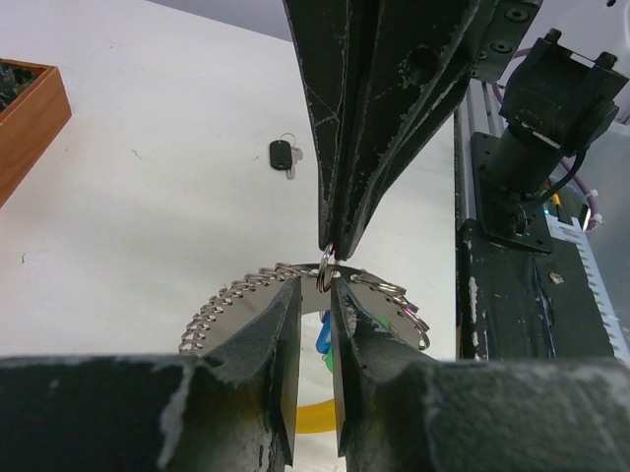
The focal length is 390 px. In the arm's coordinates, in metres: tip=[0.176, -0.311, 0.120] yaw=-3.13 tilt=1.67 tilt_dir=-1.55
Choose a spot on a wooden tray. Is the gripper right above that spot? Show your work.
Wooden tray: pixel (31, 122)
Where the gripper would land: (314, 284)
Gap right in the picture: about -0.226 m
Gap up in the picture: about 0.198 m
Picture right, in the arm's axes = (cos(yaw), sin(yaw)) = (cos(-3.13), sin(-3.13)) = (-1.000, -0.012)
Picture up, in the arm's axes = (-sin(yaw), cos(yaw)) = (0.012, -1.000)
Move = gap right * picture right + gap up * picture up = -0.226 * (-1.000, -0.012) + 0.198 * (0.012, -1.000) = (0.228, -0.195) m
New position = tip + move = (0.176, -0.311) + (0.228, -0.195) = (0.404, -0.506) m
Length of the move = sqrt(0.228^2 + (-0.195)^2) = 0.300 m
Lined up (within 0.02 m)? 0.300 >= 0.02, so no
